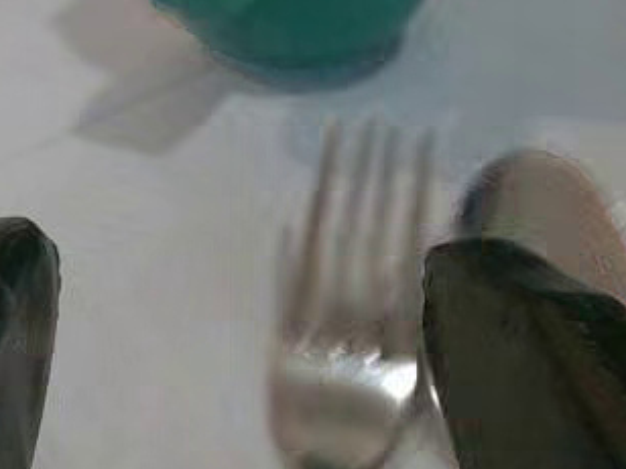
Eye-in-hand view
Question: Is pixel column 74, row 57 nearer the camera than pixel column 171, row 455, or is it the reverse?
Answer: pixel column 171, row 455

Question: How far does pixel column 448, row 273 lie from the point of view of this shot in centimetres? Leave out the unit.
Answer: 10.3

Question: For this image, determine the depth of pixel column 295, row 362. Give it in centimetres. Leave out the unit.
Answer: 15.1

Question: How far from the camera would you say pixel column 145, row 336 is in centimetres? Leave out the unit.
Answer: 15.4

